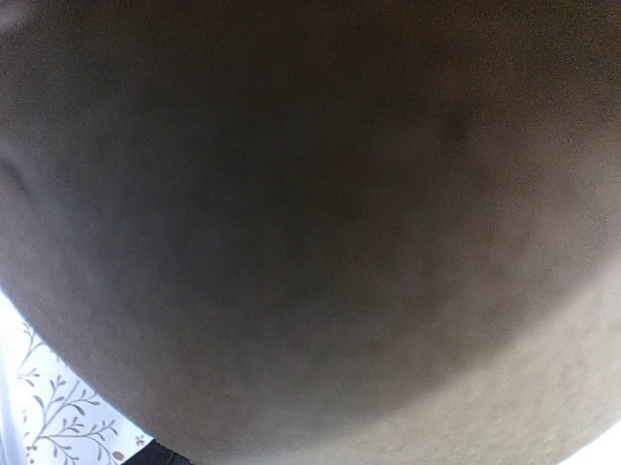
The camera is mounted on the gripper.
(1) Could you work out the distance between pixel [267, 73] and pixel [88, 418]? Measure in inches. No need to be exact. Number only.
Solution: 11
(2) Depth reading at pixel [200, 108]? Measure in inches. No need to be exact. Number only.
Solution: 1
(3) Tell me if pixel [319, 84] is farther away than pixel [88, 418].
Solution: No
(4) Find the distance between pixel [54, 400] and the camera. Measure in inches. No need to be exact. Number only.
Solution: 7
